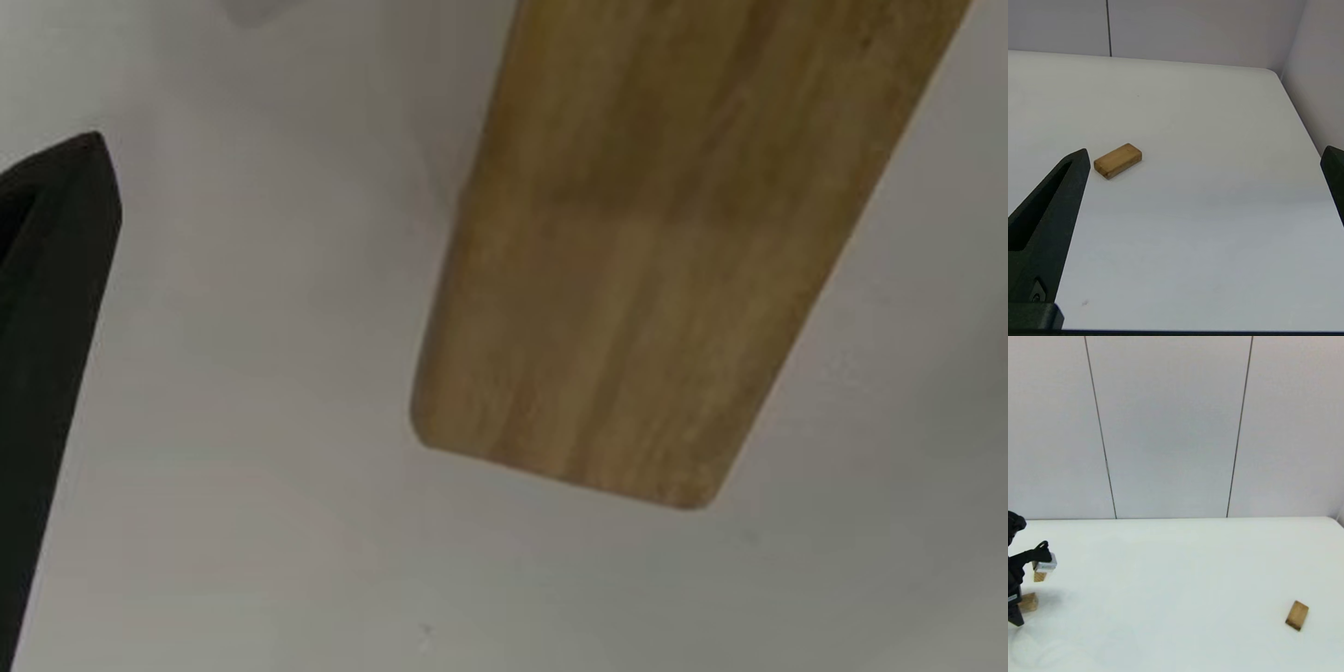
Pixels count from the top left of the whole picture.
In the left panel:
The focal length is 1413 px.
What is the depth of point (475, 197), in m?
0.111
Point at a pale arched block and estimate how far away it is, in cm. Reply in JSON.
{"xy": [705, 112], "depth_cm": 10.2}
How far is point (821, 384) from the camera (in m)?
0.162
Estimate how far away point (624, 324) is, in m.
0.116
